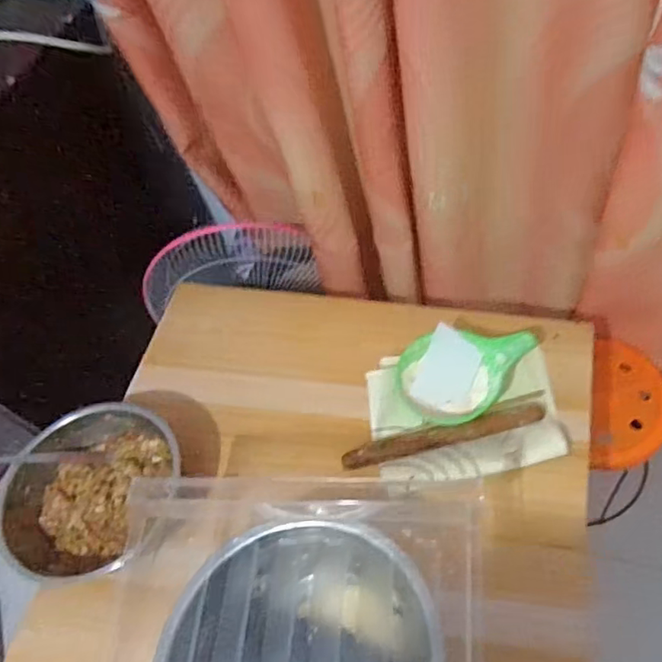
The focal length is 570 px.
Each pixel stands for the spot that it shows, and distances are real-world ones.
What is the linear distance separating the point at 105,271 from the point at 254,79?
44.3 cm

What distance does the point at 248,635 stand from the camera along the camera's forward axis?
0.59 meters

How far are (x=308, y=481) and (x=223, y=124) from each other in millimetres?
582

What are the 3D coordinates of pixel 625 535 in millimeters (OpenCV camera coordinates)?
(702, 488, 1221)

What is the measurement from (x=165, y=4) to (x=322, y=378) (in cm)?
57.3

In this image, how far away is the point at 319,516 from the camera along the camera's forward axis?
650 mm

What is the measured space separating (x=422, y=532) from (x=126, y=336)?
0.72m

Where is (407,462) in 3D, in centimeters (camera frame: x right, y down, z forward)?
(11.1, 18.3, 76.2)

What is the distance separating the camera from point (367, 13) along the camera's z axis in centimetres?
70.7

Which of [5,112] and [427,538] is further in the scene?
[5,112]

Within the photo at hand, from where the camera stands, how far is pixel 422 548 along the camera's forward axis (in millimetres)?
598

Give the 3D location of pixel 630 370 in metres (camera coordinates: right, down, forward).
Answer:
(0.584, 0.078, 1.015)

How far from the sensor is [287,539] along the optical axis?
64.1 cm

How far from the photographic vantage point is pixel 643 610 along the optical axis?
118.3 centimetres

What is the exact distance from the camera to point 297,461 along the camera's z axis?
822 millimetres

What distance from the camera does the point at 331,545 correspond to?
618 millimetres

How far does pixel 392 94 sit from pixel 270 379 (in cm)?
49.3

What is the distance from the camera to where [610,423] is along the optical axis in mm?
958

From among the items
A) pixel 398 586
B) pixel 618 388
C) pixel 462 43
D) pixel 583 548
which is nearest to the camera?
pixel 398 586

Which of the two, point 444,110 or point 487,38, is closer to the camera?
point 487,38

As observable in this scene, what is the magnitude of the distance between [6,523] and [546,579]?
26.84 inches

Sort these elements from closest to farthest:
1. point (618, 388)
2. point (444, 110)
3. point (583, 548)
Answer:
point (583, 548)
point (444, 110)
point (618, 388)

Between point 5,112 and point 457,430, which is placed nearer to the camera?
point 457,430
